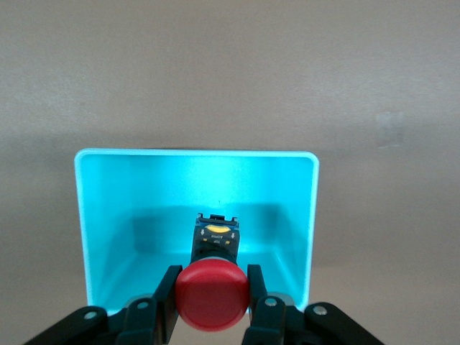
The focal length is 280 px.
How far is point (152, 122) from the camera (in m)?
0.227
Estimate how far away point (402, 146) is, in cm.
24.1
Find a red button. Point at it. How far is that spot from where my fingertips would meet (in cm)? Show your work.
Where the fingertips would meet: pixel (214, 280), depth ≈ 16.4 cm
Red button: pixel (213, 287), depth ≈ 13.4 cm
Forward = object depth - fingertip depth = 13.4 - 16.4 = -3.0 cm
Right of the fingertips ≈ 0.1 cm
Down from the fingertips ≈ -0.8 cm
Total distance = sqrt(forward^2 + right^2 + down^2) = sqrt((-3.0)^2 + 0.1^2 + (-0.8)^2) = 3.1 cm
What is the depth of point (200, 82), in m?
0.222
